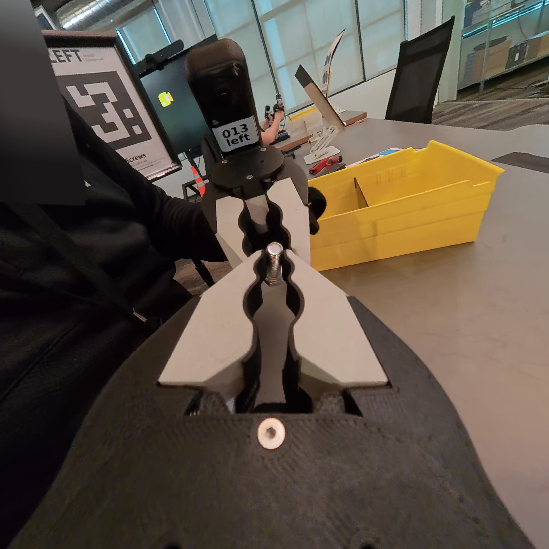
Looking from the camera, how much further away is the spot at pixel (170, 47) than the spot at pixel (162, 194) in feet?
7.6

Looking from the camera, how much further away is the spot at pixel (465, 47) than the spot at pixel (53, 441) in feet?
11.6

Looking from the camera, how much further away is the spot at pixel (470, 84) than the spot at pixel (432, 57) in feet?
8.8

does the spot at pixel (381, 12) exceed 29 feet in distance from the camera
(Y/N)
N

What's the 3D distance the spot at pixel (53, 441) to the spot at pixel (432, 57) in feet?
6.1

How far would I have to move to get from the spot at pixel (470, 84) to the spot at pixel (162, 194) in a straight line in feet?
18.9

